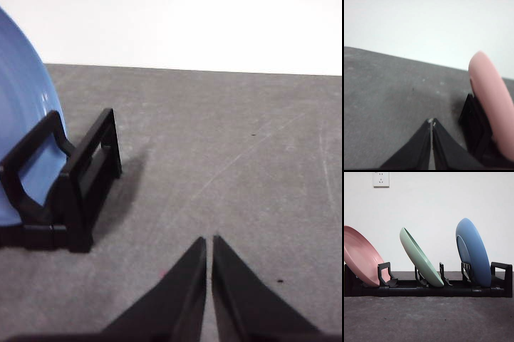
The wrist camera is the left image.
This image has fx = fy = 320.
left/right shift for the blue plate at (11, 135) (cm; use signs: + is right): -18.7
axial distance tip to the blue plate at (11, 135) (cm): 19.3
